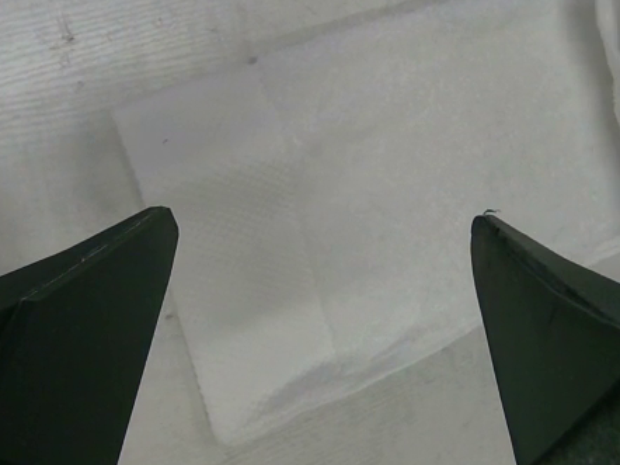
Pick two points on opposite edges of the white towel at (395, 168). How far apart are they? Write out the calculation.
True size: about 20.5 cm
Edges: (351, 27), (449, 341)
Size in pixels = sqrt((449 - 351)^2 + (341 - 27)^2) = 329 px
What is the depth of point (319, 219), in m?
0.308
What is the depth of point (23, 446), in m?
0.081
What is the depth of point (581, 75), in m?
0.363
